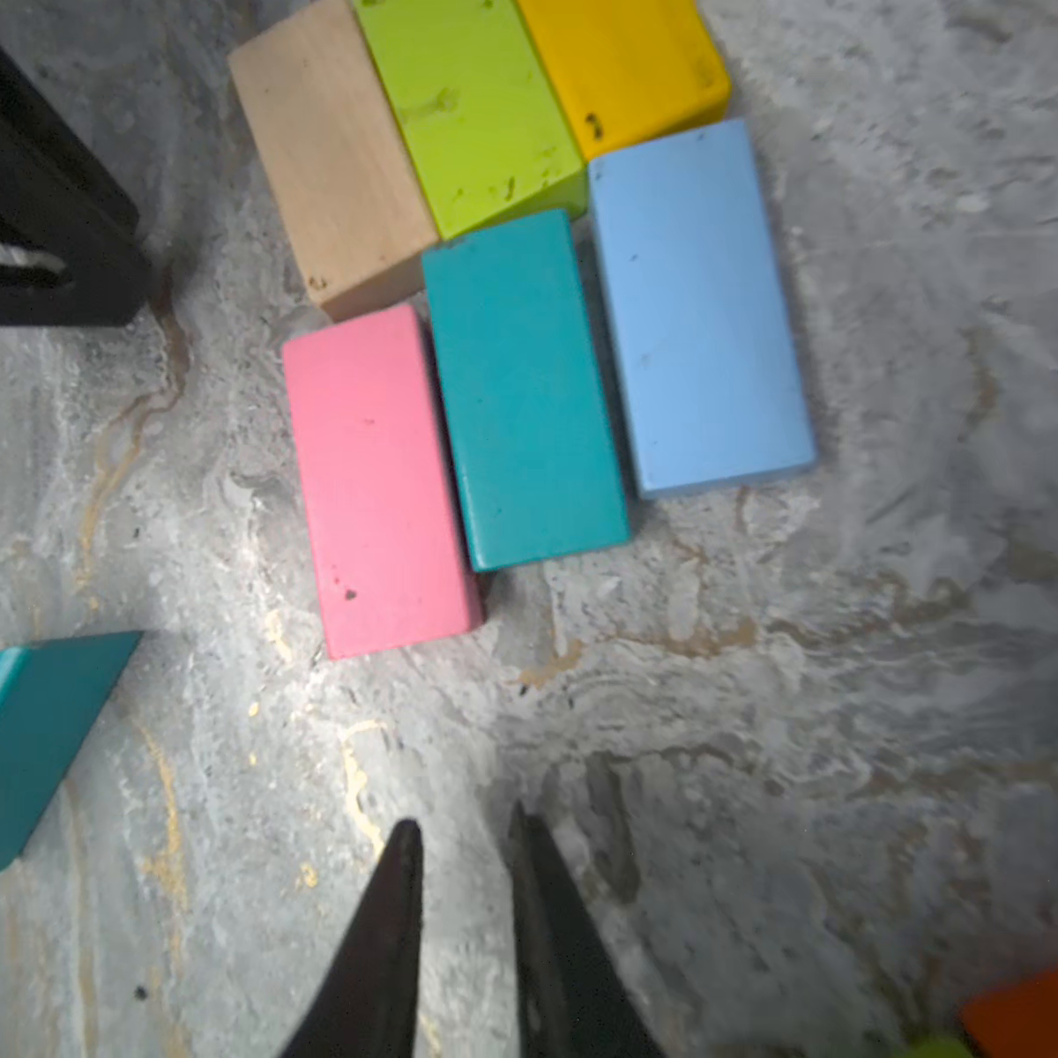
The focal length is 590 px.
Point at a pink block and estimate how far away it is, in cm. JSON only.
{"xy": [396, 585], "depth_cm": 10.9}
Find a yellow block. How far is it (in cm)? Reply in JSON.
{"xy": [631, 60], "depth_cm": 11.3}
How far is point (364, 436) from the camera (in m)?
0.11
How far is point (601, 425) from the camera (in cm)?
10.7
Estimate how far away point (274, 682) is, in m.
0.13
